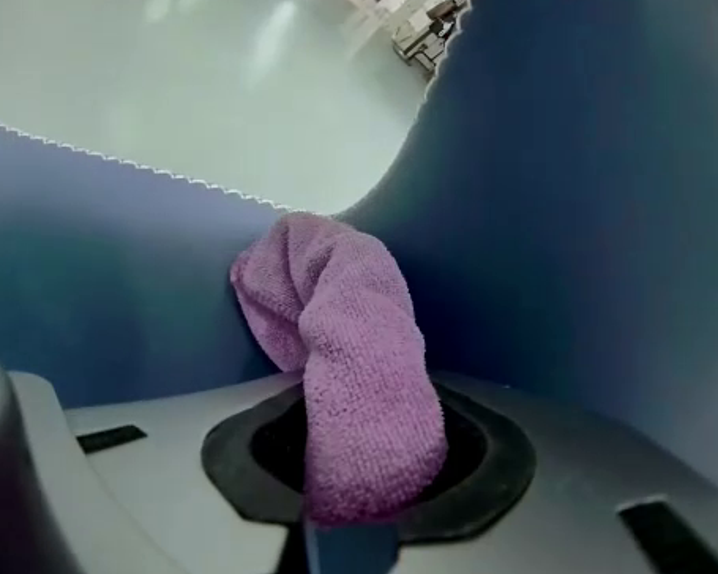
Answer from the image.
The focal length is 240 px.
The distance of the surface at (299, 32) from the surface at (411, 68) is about 1.328 m.
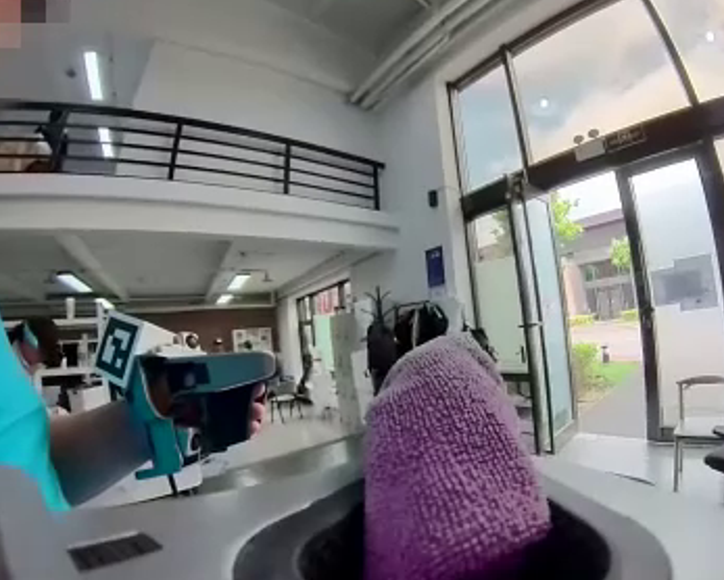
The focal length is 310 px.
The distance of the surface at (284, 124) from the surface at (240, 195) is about 1.246 m.
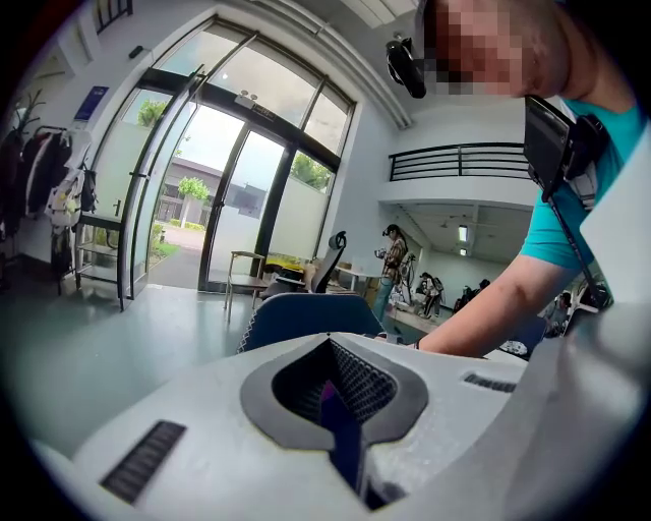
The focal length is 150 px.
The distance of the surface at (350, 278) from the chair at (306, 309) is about 2.376 m.
